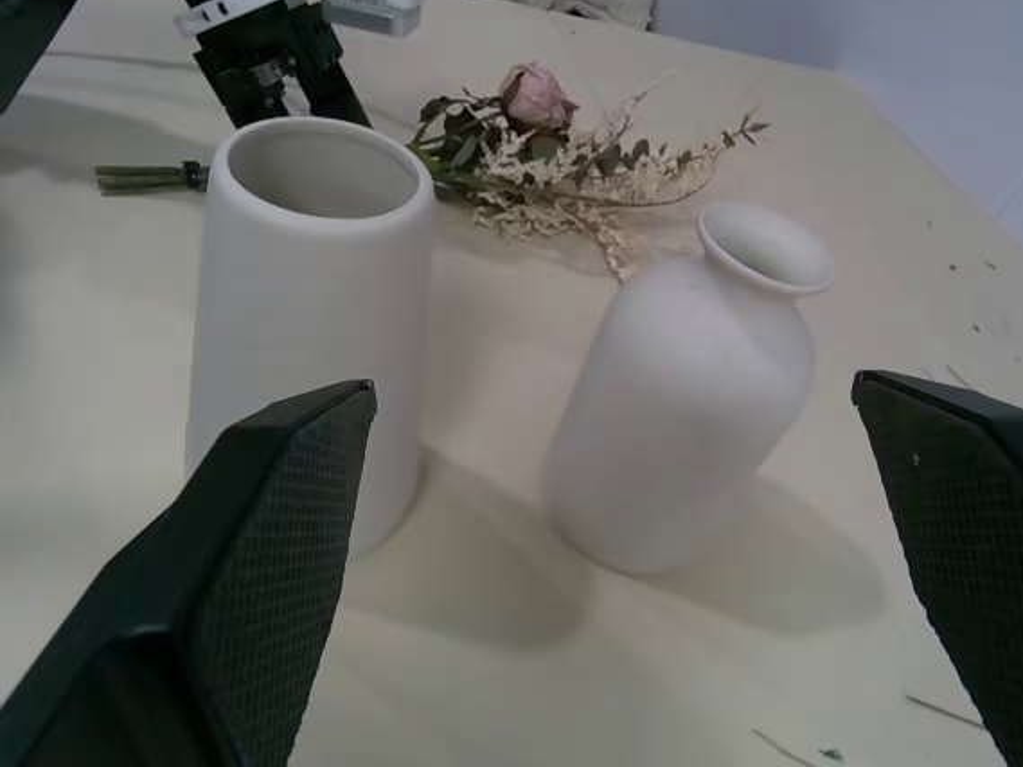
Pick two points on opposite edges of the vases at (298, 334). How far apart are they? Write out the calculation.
Actual size ≈ 6.6 cm
Edges: (194, 326), (427, 345)
Apparent size = √((427 - 194)² + (345 - 326)²) = 234 px
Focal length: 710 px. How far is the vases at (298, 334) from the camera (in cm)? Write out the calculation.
Depth = focal length × actual size / apparent size = 710 × 6.6 / 234 = 20.0 cm
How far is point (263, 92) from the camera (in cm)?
33.5
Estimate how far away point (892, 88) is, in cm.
81.4
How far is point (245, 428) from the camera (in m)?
0.076
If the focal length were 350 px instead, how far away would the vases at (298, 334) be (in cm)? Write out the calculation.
Depth = focal length × actual size / apparent size = 350 × 6.6 / 234 = 9.9 cm
